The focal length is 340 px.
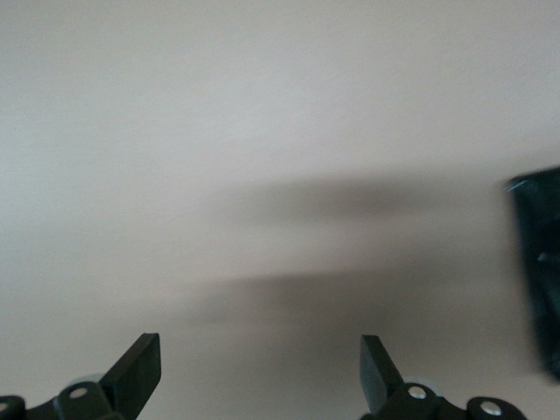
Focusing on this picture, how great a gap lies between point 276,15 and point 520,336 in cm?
29.3

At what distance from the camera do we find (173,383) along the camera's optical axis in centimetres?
28.8

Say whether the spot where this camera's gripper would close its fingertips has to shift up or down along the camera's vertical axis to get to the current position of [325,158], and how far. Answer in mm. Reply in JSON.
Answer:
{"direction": "up", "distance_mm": 102}

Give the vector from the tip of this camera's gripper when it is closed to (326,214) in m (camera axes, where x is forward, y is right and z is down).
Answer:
(0.086, 0.043, -0.062)

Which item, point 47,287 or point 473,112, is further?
point 47,287

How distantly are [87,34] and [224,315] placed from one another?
23.1cm

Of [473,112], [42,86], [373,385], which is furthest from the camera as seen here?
[42,86]

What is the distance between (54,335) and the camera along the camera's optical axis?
0.289m

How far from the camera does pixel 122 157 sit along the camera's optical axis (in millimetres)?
254

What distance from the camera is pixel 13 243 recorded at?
0.276 meters

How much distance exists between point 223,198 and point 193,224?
3.2cm

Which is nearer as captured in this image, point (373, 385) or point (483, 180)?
point (373, 385)

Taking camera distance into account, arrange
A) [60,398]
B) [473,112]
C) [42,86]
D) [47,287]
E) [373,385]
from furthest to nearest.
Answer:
[47,287] > [42,86] > [473,112] > [373,385] > [60,398]

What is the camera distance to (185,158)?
0.823 feet

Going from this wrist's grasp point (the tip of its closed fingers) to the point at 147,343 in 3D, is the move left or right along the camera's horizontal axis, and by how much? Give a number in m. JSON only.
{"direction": "left", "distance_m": 0.045}

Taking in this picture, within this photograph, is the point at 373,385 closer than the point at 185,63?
Yes

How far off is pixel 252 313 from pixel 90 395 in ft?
0.562

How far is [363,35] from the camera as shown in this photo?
0.225 m

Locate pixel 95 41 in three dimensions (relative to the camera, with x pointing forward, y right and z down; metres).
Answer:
(0.240, -0.133, -0.123)

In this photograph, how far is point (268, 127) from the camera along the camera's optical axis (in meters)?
0.242

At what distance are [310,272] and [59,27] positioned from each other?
0.834 feet

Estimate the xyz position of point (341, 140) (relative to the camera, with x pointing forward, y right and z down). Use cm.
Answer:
(23.9, 4.2, -5.2)

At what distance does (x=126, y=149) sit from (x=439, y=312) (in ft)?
0.877

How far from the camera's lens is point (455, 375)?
26.5 cm

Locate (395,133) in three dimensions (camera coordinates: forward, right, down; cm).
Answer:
(23.5, 7.9, -5.6)

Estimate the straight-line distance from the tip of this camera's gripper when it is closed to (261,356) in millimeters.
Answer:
125

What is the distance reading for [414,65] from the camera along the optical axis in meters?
0.226
